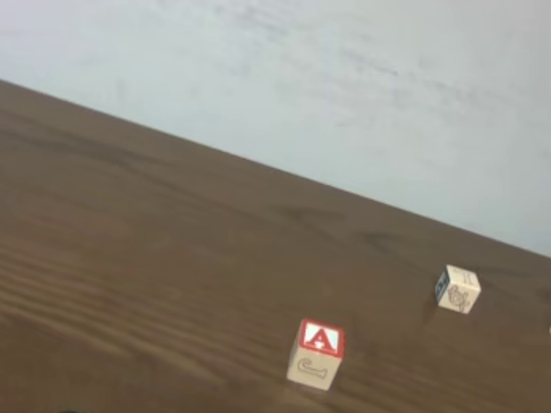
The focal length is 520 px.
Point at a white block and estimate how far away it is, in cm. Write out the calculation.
Location: (456, 290)
Opposite edges: (437, 282), (477, 296)
Span in the image = √((477 − 437)² + (296 − 282)²) = 42 px
Real span ≈ 3.8 cm
Depth = focal length × real span / span in the image = 520 × 3.8 / 42 = 47.0 cm
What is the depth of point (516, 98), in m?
0.59
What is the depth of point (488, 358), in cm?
42.7
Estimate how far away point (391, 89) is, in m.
0.59
